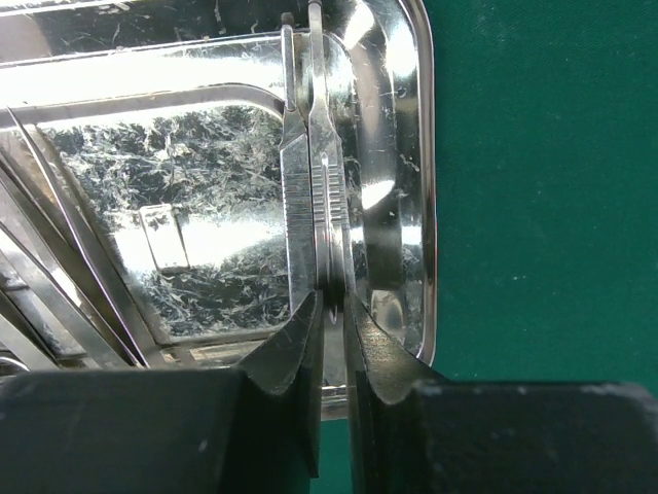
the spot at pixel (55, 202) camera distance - 133 mm
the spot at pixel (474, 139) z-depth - 134 mm
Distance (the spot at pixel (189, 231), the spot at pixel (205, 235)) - 5 mm
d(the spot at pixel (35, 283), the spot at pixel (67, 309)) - 13 mm
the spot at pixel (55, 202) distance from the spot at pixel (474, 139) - 141 mm
